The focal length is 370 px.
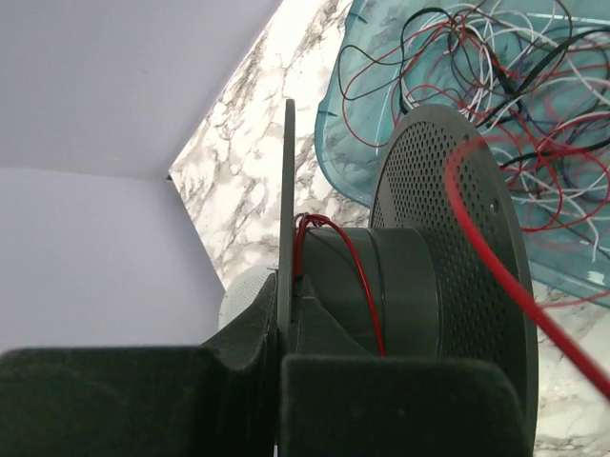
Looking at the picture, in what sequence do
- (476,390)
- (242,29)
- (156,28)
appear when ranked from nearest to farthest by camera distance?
(476,390)
(156,28)
(242,29)

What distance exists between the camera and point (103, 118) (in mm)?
565

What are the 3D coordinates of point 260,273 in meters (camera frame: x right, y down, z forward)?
(-0.061, 0.053, 0.487)

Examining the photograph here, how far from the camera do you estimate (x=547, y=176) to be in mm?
346

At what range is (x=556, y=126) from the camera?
0.342 m

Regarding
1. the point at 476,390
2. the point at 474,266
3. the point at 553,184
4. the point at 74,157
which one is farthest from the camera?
the point at 74,157

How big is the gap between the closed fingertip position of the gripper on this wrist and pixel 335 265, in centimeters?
2.4

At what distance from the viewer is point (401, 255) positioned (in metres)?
0.166

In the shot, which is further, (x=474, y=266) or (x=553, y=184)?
(x=553, y=184)

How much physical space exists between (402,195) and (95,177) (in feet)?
2.026

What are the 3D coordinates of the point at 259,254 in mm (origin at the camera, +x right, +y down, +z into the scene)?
(-74, 33, 578)

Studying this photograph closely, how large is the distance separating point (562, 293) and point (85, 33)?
0.604 meters

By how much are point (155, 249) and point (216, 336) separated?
0.600m

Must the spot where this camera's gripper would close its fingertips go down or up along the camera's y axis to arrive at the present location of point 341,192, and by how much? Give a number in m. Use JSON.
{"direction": "up", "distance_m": 0.061}

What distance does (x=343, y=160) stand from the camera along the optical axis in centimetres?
44.3

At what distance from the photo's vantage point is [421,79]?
1.372 feet

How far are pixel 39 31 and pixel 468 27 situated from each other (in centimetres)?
47.4

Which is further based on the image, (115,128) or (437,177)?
(115,128)

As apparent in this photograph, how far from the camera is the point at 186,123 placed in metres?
0.659

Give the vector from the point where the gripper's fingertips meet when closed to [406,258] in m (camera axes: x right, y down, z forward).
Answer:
(0.050, -0.007, 0.016)

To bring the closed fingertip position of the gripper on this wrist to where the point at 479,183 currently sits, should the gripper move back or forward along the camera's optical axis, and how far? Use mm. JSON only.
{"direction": "back", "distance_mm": 24}

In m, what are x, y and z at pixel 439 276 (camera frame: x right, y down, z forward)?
(0.056, 0.018, 0.157)

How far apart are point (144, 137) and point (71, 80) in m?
0.156

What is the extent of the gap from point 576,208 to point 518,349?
298 mm

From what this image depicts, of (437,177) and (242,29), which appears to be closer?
(437,177)

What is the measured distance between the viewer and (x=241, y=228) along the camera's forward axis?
60.1cm

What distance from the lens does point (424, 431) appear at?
0.097 feet
